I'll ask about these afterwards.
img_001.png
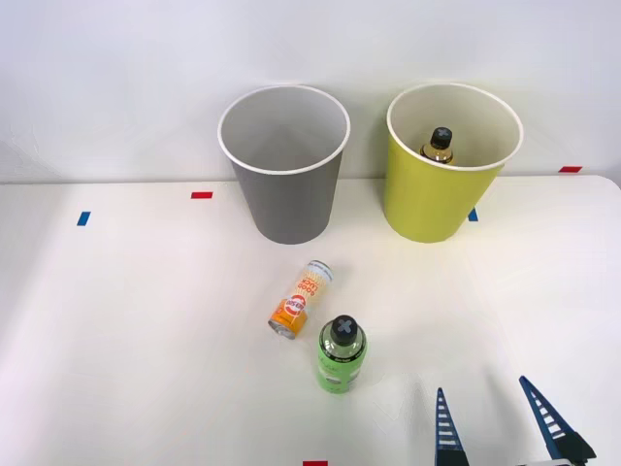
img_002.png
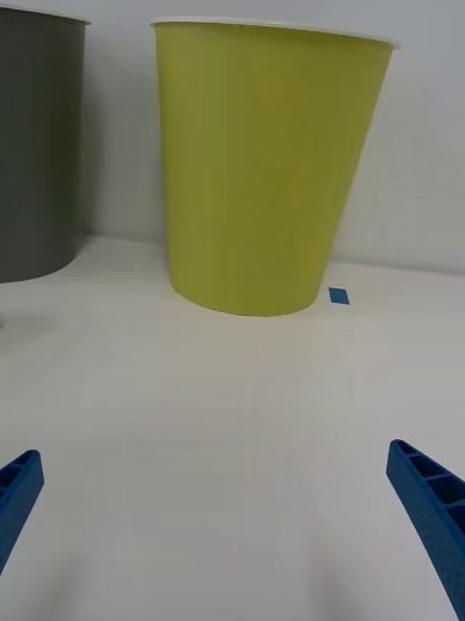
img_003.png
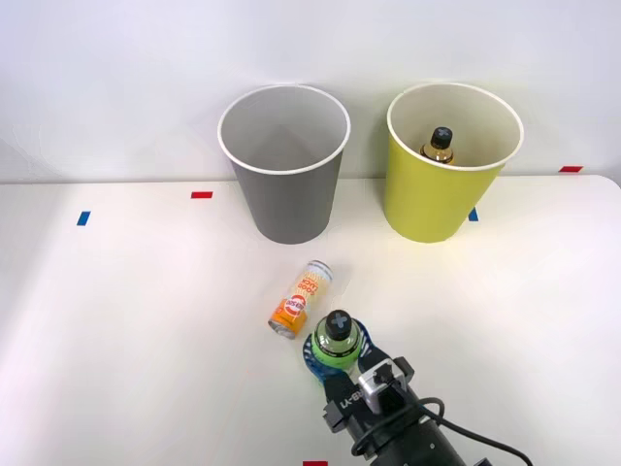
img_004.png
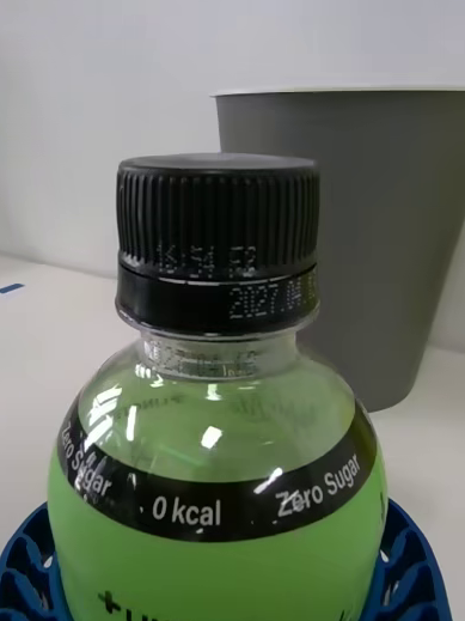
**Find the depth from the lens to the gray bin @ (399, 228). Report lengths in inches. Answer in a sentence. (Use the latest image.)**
By my estimate, the gray bin @ (399, 228) is 11.9 inches from the camera.

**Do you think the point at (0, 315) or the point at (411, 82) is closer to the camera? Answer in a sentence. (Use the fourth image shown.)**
Comparing the point at (0, 315) with the point at (411, 82), the nearer to the camera is the point at (411, 82).

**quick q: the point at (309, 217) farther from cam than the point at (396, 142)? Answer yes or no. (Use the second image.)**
No

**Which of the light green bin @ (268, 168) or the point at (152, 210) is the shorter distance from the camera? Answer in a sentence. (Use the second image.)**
Comparing the light green bin @ (268, 168) and the point at (152, 210), the smaller distance from the camera belongs to the light green bin @ (268, 168).

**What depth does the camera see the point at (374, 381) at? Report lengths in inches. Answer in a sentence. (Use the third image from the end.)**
Seen from the camera, the point at (374, 381) lies at a depth of 14.2 inches.

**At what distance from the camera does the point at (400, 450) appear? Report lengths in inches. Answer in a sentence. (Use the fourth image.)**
The distance from the camera to the point at (400, 450) comes out to 12.9 inches.

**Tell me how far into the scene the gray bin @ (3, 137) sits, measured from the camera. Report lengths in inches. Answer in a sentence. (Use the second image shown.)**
The camera is separated from the gray bin @ (3, 137) by 15.1 inches.

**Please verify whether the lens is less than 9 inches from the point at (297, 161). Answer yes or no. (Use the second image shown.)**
No

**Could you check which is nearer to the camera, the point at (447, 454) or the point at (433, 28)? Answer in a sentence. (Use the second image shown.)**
When the point at (447, 454) and the point at (433, 28) are compared by distance to the camera, the closer is the point at (447, 454).

